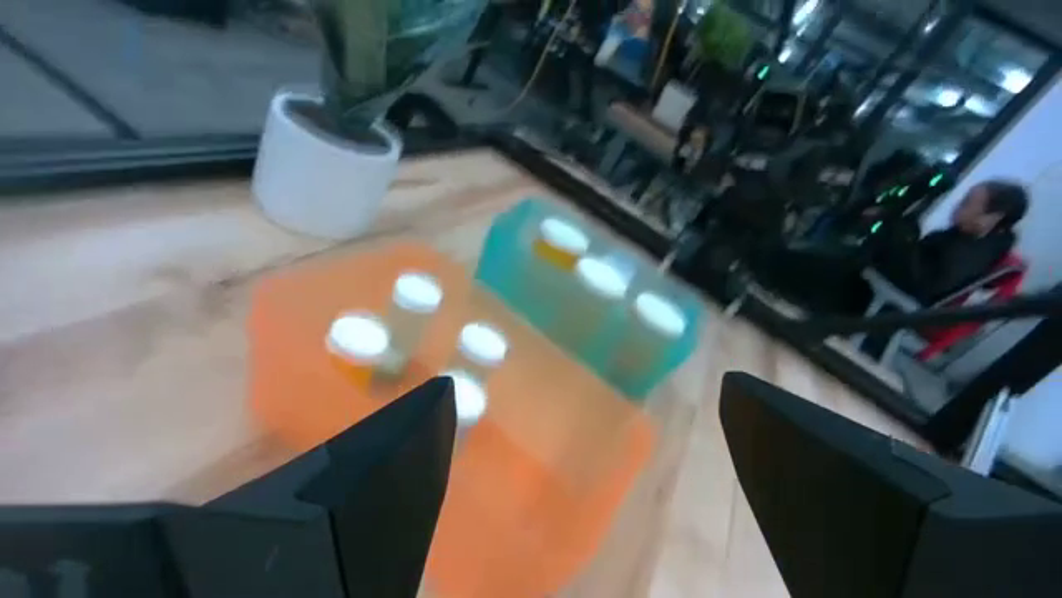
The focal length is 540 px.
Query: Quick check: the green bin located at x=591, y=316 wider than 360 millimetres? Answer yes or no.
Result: no
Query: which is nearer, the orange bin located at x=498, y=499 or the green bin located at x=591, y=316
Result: the orange bin
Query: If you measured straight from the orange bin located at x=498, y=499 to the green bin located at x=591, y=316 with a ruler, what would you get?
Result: 167 millimetres
